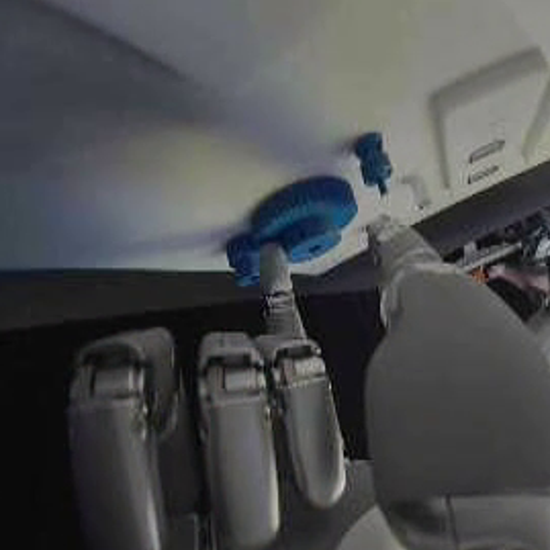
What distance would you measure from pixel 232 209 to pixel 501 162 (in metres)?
0.173

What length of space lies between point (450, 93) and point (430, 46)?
0.094 ft

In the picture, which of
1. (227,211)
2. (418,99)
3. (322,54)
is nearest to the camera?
(322,54)

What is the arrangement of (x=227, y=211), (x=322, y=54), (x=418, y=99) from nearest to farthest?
1. (x=322, y=54)
2. (x=418, y=99)
3. (x=227, y=211)

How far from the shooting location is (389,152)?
0.123 meters

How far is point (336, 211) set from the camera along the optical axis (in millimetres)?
139

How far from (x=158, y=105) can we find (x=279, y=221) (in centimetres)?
7.6

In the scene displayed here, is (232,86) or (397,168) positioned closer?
(232,86)

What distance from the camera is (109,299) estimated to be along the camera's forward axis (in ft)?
0.641

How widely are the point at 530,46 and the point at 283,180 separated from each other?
0.374 ft

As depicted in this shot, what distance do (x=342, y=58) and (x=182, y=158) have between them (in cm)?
5.7

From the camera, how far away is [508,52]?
65mm

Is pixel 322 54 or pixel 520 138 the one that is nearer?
pixel 322 54

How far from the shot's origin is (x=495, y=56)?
67 millimetres

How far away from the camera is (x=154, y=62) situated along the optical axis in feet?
0.191

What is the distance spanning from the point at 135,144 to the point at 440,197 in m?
0.212

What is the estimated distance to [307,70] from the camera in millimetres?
72

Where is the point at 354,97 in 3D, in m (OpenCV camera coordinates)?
(0.025, -0.050, 0.085)

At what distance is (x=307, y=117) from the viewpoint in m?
0.091

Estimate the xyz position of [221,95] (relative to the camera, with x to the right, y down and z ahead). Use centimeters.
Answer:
(-1.7, -4.1, 7.5)

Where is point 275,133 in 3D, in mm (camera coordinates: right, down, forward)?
(-1, -40, 95)

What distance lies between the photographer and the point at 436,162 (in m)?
0.140
